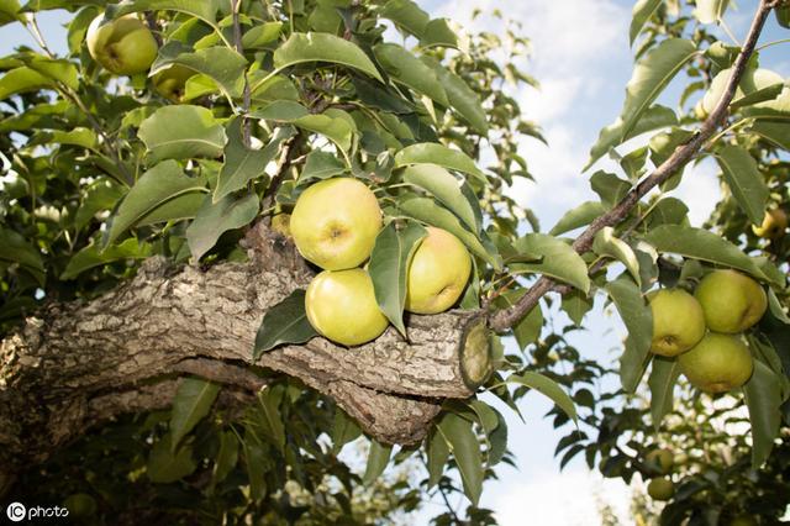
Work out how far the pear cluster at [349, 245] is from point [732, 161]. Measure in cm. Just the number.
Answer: 40.7
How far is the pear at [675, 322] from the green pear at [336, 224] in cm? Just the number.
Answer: 38.4
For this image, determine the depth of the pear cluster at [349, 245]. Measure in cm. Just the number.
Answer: 78.7
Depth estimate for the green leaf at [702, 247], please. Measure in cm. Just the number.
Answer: 91.1
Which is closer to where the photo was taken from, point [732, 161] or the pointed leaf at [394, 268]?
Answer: pointed leaf at [394, 268]
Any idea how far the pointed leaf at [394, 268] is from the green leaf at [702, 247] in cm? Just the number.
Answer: 33.0
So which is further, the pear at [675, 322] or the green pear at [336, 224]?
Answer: pear
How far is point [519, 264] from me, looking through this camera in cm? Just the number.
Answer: 88.6
